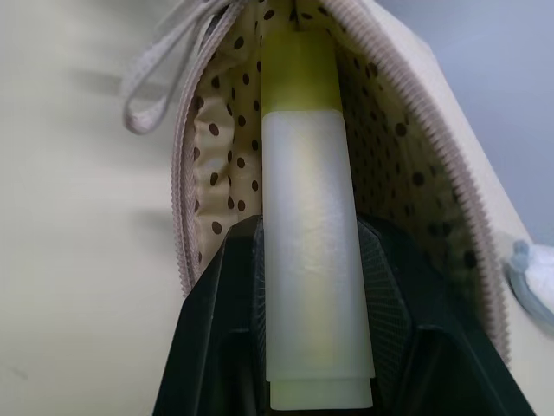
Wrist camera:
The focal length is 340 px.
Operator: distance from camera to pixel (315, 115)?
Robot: about 9.0 centimeters
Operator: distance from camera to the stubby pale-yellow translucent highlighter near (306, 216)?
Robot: about 8.2 centimeters
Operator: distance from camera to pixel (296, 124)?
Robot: about 9.0 centimeters
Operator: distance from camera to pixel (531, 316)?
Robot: about 37.6 centimeters
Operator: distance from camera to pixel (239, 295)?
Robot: about 6.4 centimeters
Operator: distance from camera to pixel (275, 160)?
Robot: about 8.9 centimeters
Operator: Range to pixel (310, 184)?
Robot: about 8.5 centimeters
